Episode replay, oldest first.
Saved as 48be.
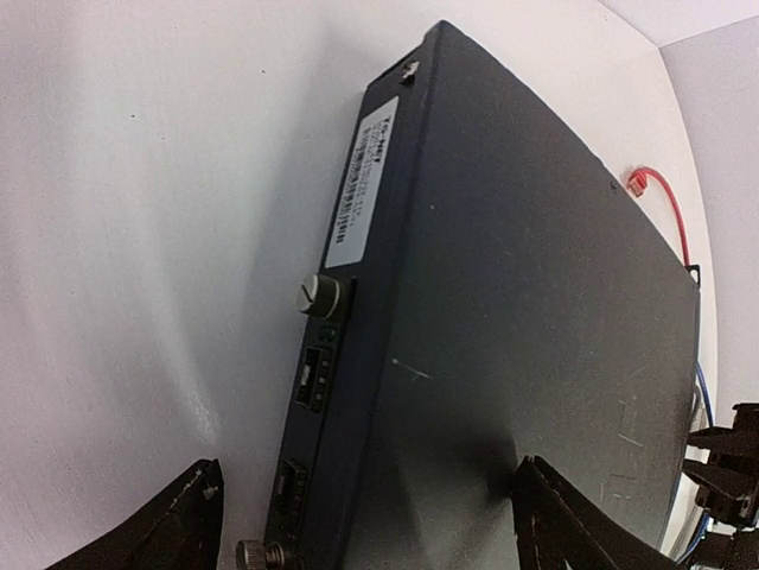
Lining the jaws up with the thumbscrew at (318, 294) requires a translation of 1 cm left and 5 cm up.
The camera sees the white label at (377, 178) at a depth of 10 cm.
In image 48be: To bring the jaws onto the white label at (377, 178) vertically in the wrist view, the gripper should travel 7 cm up.
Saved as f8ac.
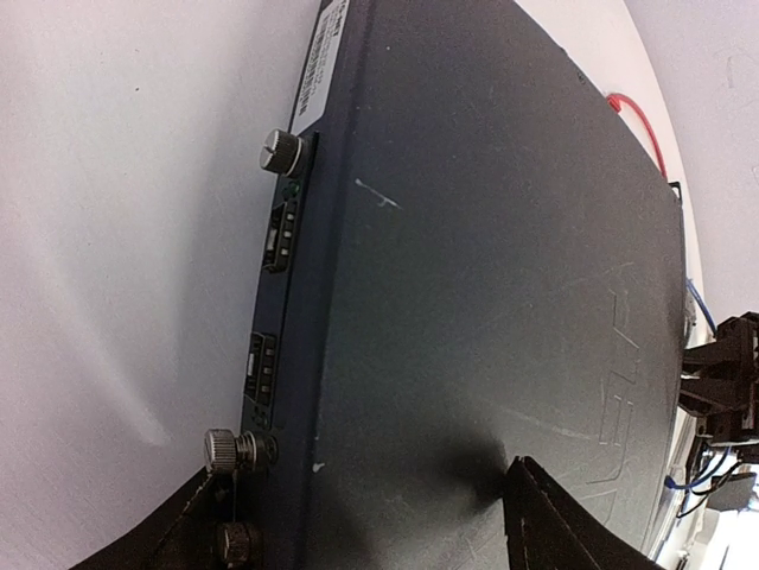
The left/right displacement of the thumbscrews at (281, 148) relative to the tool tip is 2 cm left.
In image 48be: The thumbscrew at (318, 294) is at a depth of 9 cm.
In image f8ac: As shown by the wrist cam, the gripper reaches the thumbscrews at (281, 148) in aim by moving up.
